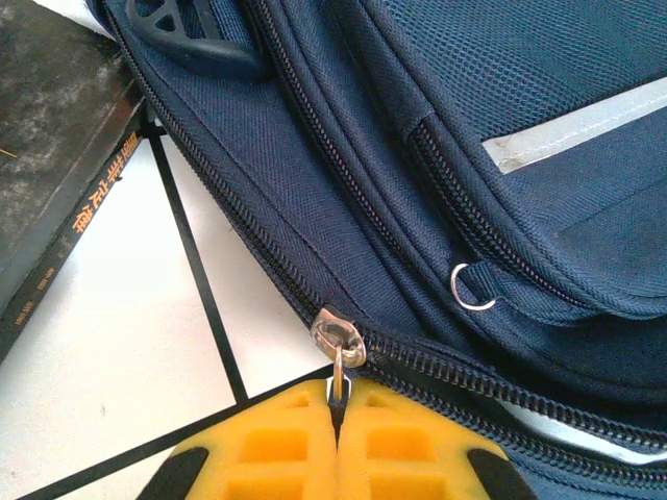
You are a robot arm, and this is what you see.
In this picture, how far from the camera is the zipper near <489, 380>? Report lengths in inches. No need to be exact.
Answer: 3 in
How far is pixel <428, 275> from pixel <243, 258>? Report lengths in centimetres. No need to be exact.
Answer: 7 cm
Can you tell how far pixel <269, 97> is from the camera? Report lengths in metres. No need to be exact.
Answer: 0.11 m
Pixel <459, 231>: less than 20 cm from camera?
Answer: yes
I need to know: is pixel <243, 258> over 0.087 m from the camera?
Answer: yes
